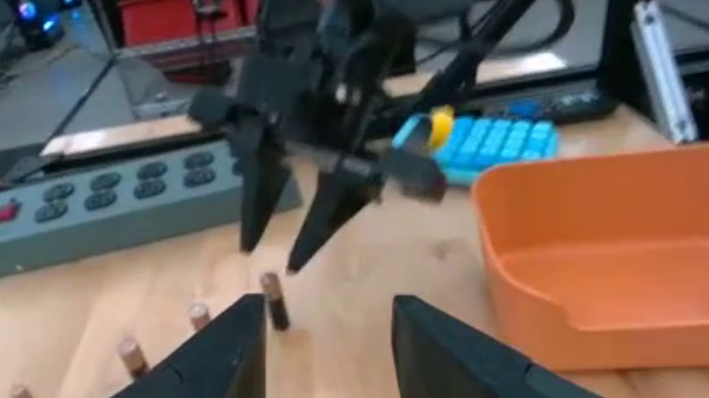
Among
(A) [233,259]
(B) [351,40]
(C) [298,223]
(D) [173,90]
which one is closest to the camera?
(B) [351,40]

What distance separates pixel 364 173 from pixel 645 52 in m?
0.420

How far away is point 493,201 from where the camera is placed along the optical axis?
432 mm

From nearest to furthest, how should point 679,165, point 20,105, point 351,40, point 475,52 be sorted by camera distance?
point 351,40
point 679,165
point 475,52
point 20,105

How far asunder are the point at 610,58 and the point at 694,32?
107.04 inches

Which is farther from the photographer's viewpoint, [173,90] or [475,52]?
[173,90]

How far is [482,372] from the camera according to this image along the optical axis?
0.074 metres

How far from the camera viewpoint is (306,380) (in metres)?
0.360

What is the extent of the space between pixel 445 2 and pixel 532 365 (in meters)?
0.249

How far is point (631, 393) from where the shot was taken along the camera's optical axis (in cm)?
33.3

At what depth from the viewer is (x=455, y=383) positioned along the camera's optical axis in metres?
0.078

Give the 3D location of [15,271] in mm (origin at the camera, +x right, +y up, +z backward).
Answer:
(-335, -71, -491)

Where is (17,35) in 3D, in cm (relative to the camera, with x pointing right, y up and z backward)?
(-305.6, 149.2, -459.5)

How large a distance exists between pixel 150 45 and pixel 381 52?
7.720 feet

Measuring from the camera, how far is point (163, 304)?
0.438m

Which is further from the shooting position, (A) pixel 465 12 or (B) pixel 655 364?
(B) pixel 655 364

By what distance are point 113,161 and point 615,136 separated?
577 mm

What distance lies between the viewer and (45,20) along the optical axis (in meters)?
4.648

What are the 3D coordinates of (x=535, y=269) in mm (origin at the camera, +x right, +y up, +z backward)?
(137, -55, -429)

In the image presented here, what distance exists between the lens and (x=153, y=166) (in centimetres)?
56.0

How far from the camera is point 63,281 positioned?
1.568 ft

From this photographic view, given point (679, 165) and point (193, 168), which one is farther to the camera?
point (193, 168)

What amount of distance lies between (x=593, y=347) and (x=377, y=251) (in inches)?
7.52
